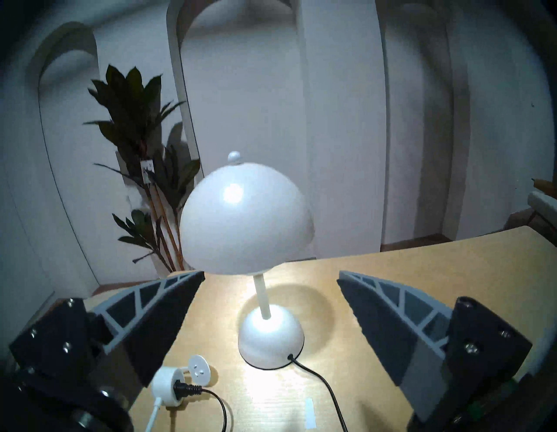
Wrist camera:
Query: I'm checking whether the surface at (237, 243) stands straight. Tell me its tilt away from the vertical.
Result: approx. 26°
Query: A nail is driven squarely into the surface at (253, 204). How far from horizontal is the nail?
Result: approx. 39°
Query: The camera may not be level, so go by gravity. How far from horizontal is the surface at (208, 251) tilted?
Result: approx. 71°
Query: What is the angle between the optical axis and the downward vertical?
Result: approx. 67°
